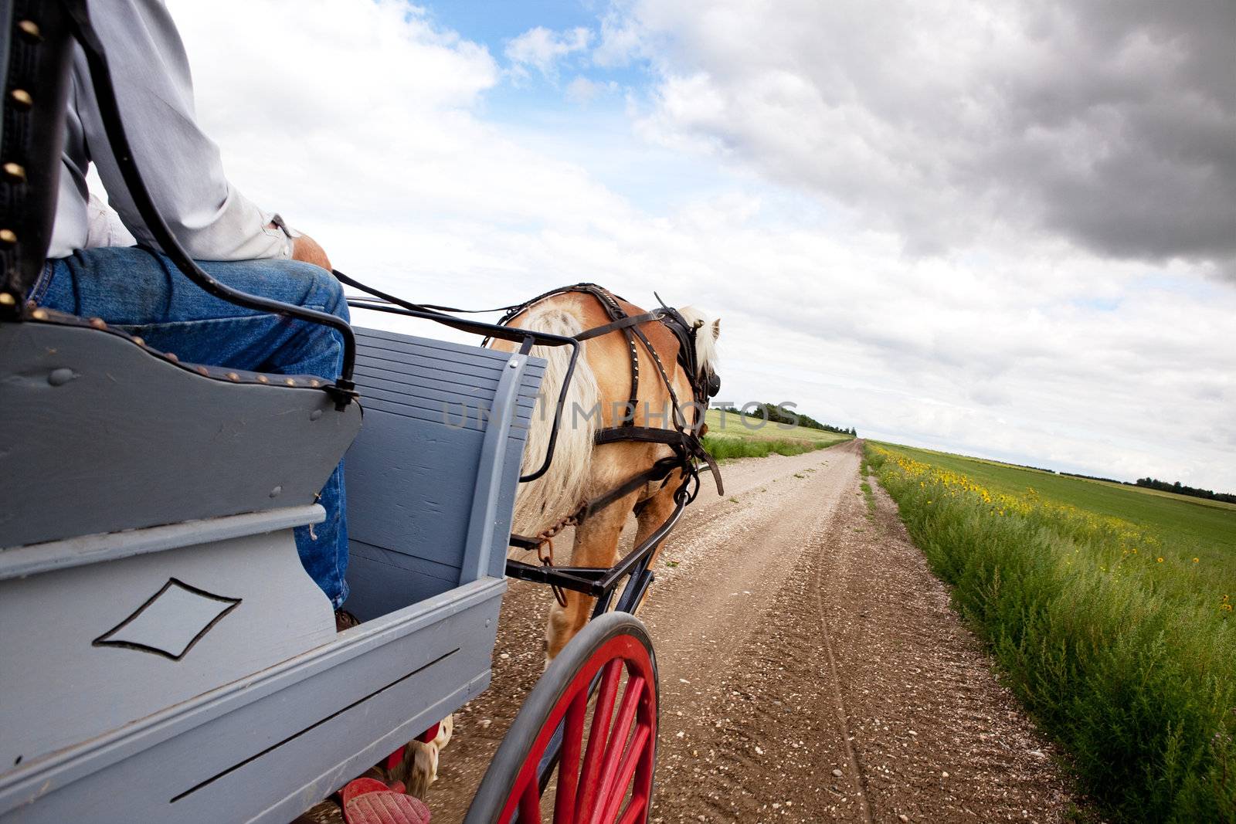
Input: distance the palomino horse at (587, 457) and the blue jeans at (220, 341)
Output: Estimated: 112.9 cm.
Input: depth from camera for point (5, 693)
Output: It's about 87.6 cm away.
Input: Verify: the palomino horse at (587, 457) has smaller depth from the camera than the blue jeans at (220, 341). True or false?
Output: false
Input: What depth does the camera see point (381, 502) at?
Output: Its depth is about 158.3 cm.
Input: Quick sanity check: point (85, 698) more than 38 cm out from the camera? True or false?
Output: true
